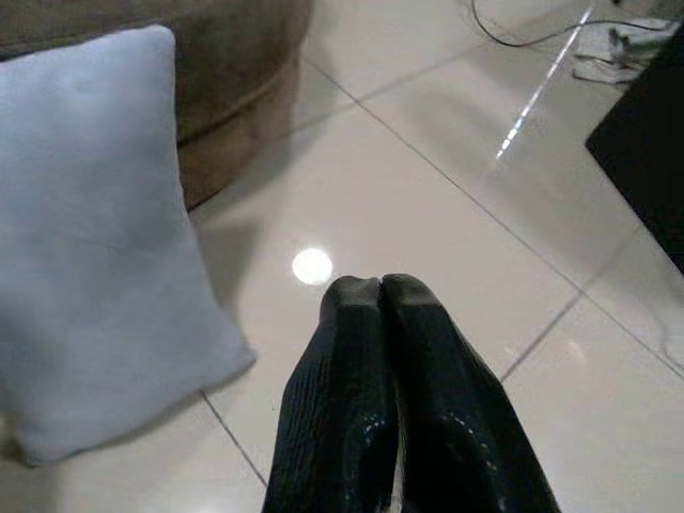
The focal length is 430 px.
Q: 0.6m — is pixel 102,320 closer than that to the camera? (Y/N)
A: Y
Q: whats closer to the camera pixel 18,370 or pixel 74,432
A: Pixel 18,370
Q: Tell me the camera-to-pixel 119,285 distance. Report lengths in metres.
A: Roughly 0.374m
